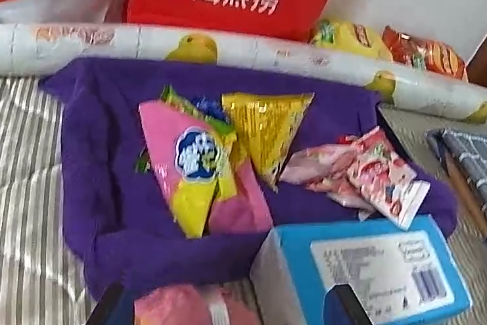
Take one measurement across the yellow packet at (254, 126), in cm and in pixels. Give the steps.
Physical span ≈ 5.5 cm
Edges: (229, 116), (292, 141)
Apparent span = √((292 − 229)² + (141 − 116)²) = 68 px
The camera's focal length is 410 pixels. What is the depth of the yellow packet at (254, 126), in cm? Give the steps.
Distance = focal length × physical span ÷ apparent span = 410 × 5.5 ÷ 68 = 33.2 cm
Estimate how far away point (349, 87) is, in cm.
45.6
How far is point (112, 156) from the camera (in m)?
0.320
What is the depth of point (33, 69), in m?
0.346
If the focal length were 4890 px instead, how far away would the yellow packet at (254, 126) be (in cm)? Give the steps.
Distance = focal length × physical span ÷ apparent span = 4890 × 5.5 ÷ 68 = 395.5 cm
